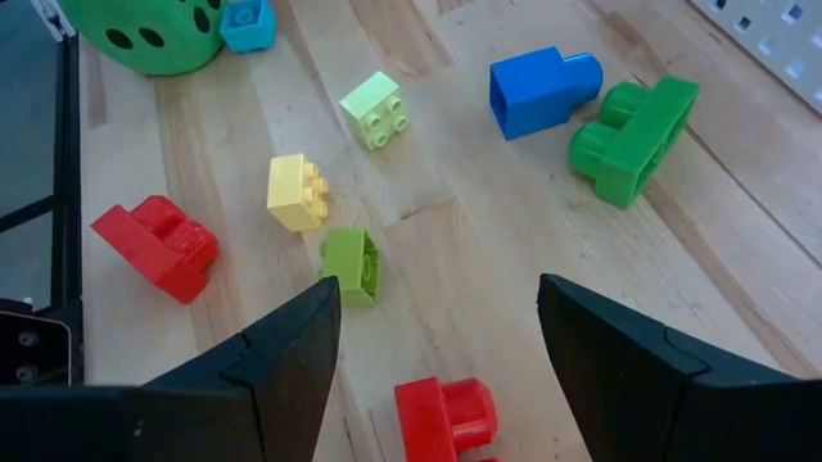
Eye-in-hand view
If paint floods the photo upward from the bottom, does the green brick seen at (x=620, y=145) stay clear of it longer than the small red building brick seen at (x=163, y=243)?
yes

Moving a pointer rightward across the image, is the green brick seen at (x=620, y=145) reached after the small red building brick seen at (x=163, y=243)?
yes

If this photo were rotated a quarter turn counterclockwise, would the green brick seen at (x=620, y=145) end up below or above the small red building brick seen at (x=163, y=243)?
above

In a Cartesian frame with y pointing up over the image, would subtracting the y of the small red building brick seen at (x=163, y=243) from the y of the green brick seen at (x=620, y=145) give a negative or positive number?
positive

